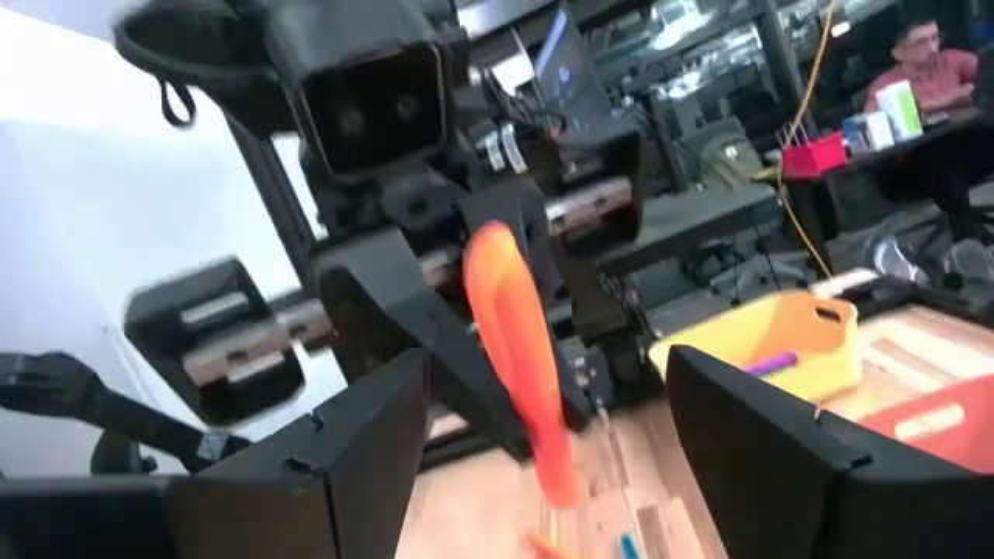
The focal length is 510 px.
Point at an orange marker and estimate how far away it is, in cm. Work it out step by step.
Location: (502, 294)
Edge pixels: (499, 375), (552, 357)
Size in the image = √((552 − 499)² + (375 − 357)²) = 56 px
True size ≈ 1.4 cm
Depth = focal length × true size / size in the image = 510 × 1.4 / 56 = 12.8 cm
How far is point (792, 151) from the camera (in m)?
2.16
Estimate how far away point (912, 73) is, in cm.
251.0
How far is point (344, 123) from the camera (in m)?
0.16
